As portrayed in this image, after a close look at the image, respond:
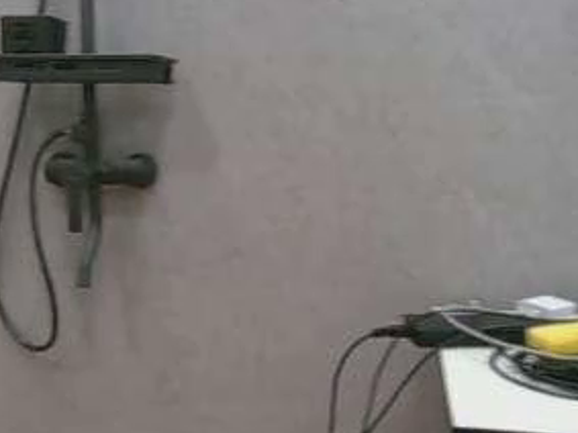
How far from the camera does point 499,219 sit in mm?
1303

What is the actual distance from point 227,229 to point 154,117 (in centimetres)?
22.2

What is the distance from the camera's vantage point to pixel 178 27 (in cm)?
132.1

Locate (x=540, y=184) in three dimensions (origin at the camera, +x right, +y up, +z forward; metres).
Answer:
(0.389, 0.046, 1.289)

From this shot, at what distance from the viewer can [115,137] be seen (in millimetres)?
1358

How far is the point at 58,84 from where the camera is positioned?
4.432 ft

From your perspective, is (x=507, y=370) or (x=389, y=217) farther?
(x=389, y=217)

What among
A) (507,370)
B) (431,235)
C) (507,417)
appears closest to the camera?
(507,417)

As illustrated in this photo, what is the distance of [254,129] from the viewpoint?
132.9 cm

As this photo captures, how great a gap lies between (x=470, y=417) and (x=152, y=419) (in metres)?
0.745

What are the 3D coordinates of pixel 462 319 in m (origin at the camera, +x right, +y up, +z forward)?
(0.235, -0.142, 1.096)

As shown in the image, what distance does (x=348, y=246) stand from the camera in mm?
1337

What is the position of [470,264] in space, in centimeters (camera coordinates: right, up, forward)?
(29.2, -8.0, 131.8)

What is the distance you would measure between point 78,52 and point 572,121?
30.73 inches

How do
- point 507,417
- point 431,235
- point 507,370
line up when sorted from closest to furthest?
point 507,417
point 507,370
point 431,235

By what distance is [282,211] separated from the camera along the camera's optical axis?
134.2cm

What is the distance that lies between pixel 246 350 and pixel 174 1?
0.588 meters

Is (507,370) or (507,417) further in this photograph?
(507,370)

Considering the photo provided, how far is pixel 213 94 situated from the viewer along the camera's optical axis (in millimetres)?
1329

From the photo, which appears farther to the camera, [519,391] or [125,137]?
[125,137]

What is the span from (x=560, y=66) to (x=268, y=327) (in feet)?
2.012

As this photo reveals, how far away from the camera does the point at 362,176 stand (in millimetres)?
1319

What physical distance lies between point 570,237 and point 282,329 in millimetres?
485
